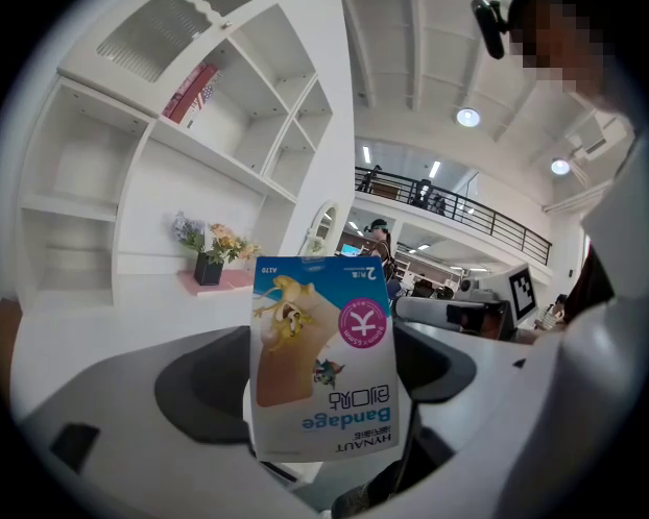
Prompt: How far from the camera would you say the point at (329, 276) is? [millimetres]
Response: Approximately 99 millimetres

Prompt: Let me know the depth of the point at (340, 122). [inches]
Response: Approximately 50.8 inches

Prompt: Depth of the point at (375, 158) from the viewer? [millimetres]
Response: Approximately 4767 millimetres

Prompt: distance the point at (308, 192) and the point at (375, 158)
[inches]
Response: Approximately 193.4 inches

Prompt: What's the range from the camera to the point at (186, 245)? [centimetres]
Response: Approximately 50.2 centimetres

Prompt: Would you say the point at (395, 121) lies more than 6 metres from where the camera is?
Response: Nope

